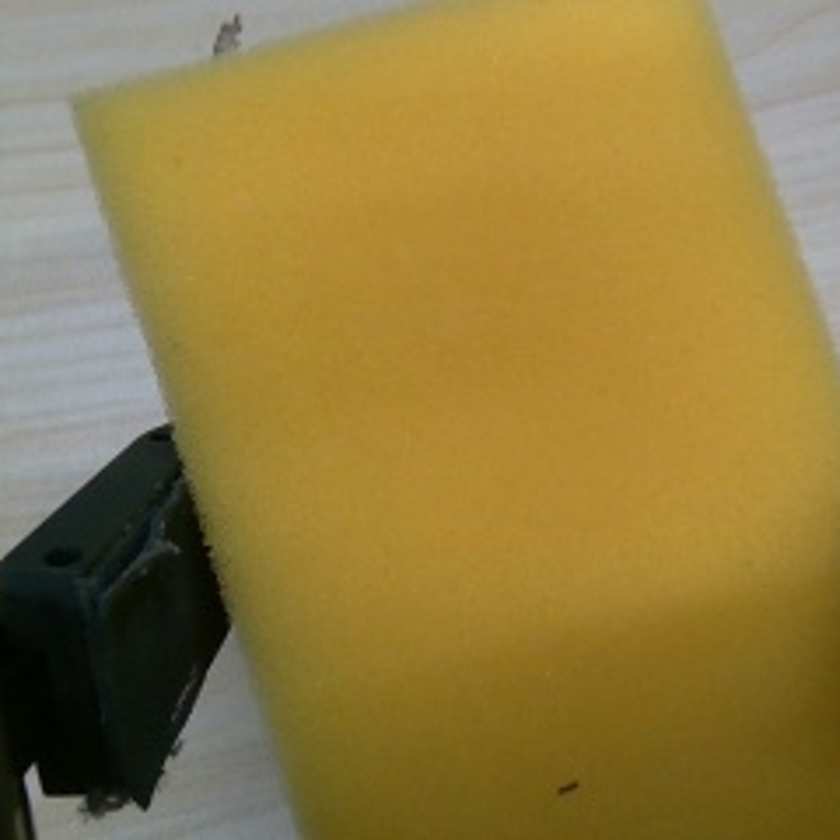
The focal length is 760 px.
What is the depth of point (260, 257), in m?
0.076
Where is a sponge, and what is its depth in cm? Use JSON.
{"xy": [526, 456], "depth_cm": 7.6}
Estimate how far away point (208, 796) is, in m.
0.139
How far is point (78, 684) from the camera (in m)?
0.064
